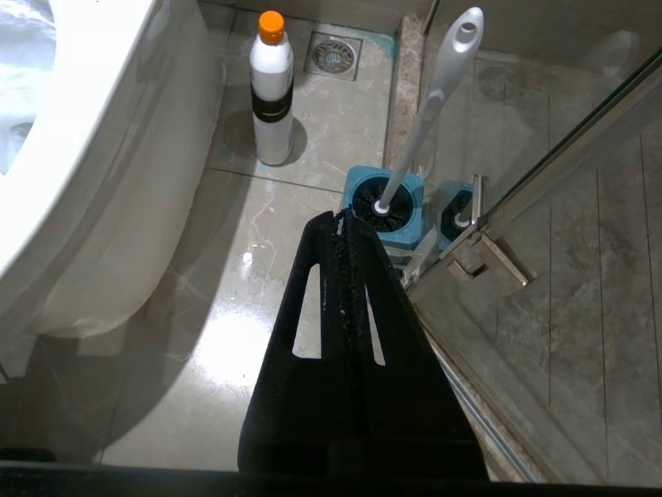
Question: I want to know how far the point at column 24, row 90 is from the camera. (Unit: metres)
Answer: 0.485m

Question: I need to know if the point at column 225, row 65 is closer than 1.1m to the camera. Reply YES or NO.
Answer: YES

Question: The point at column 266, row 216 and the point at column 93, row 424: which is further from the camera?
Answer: The point at column 266, row 216

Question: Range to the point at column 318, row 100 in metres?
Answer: 0.823m

